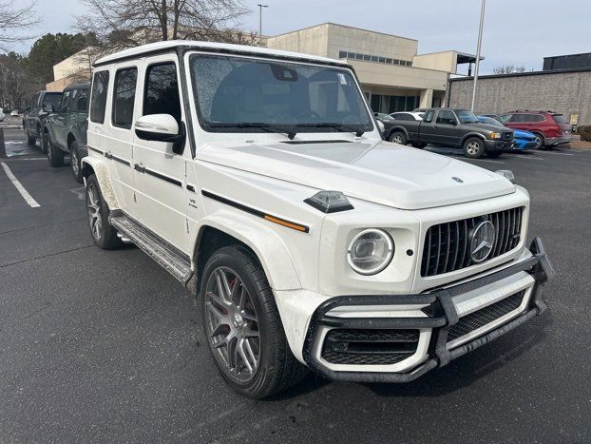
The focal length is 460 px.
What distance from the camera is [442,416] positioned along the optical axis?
102 inches

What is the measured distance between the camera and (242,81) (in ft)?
11.1

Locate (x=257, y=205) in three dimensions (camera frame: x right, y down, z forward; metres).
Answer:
(-0.20, -0.09, 2.46)

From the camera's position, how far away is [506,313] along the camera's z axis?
2607 mm

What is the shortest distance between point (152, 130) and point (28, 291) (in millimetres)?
2343

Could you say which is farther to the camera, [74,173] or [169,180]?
[74,173]

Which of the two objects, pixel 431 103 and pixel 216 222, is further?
pixel 431 103

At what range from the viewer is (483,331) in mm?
2431

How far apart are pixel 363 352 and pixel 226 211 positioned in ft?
3.74

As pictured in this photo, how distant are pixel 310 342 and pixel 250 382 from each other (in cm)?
66

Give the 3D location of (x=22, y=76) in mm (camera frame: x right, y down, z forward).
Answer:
(-36926, -19655, 61859)

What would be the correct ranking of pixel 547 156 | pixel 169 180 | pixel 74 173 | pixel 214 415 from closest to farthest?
pixel 214 415 → pixel 169 180 → pixel 74 173 → pixel 547 156

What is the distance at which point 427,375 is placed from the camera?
9.73ft

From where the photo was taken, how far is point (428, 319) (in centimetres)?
209

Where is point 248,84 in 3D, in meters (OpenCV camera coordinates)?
(-0.35, -1.03, 3.42)

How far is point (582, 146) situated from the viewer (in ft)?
77.1

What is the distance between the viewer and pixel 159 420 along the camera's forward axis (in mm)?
2536

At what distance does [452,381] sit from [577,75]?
3636 centimetres

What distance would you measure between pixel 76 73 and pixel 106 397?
24803 millimetres

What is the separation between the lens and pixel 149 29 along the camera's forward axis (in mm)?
16598

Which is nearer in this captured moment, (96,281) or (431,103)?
(96,281)

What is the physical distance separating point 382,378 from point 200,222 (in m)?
1.42

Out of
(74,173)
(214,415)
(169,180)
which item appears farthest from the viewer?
(74,173)
